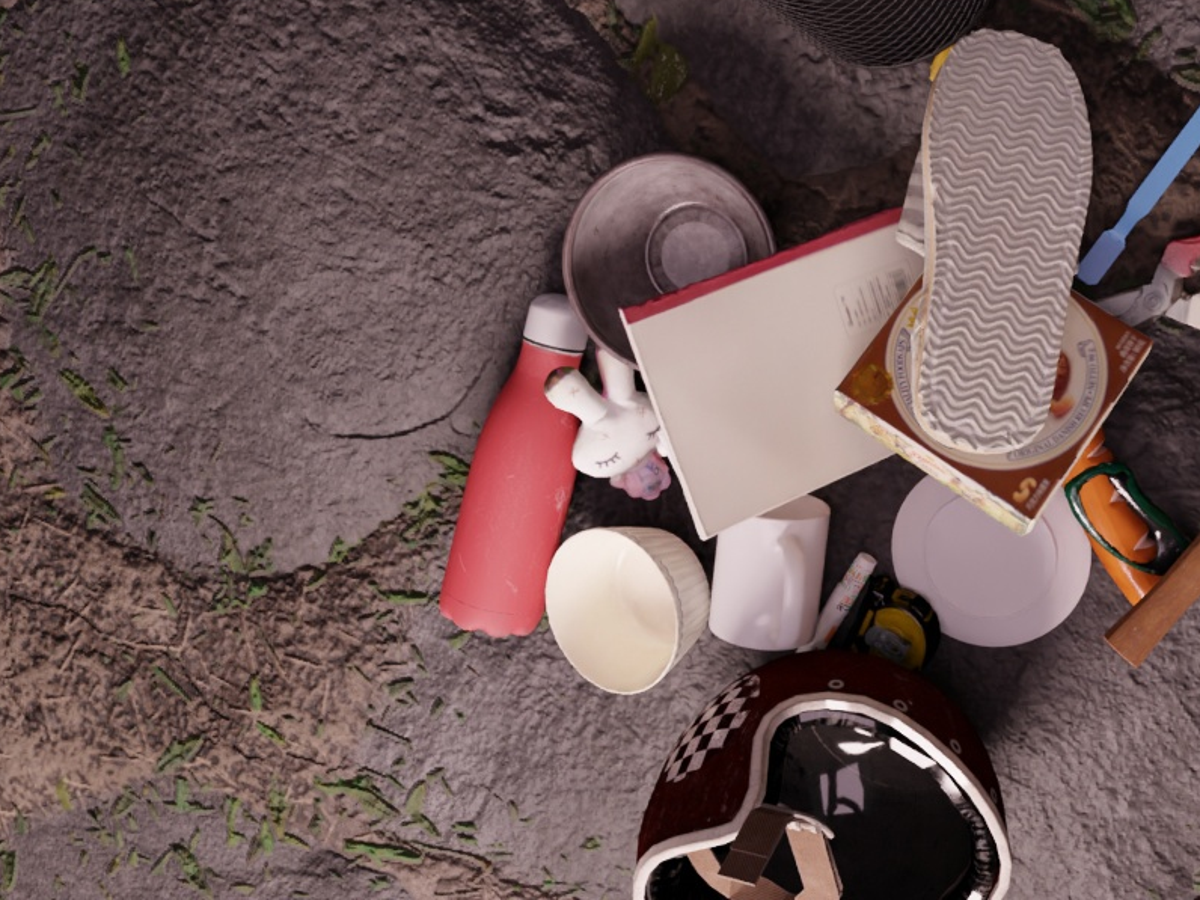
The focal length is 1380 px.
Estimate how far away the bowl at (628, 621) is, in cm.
95.9
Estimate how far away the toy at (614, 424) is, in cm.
95.0
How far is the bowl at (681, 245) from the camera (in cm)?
92.0
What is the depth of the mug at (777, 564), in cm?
92.1
